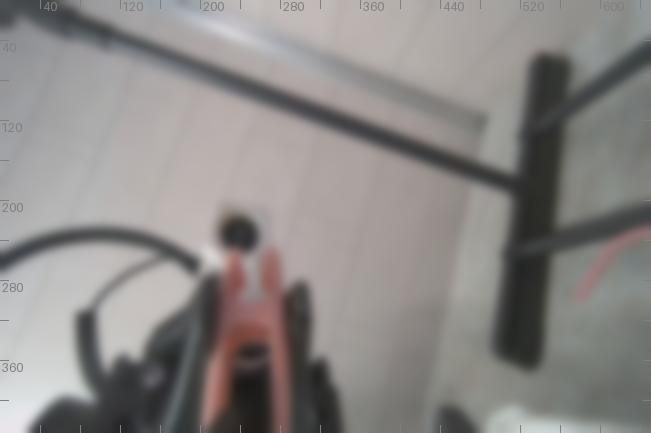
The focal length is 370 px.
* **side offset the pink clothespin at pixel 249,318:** 3 cm left
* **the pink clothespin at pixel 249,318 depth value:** 11 cm
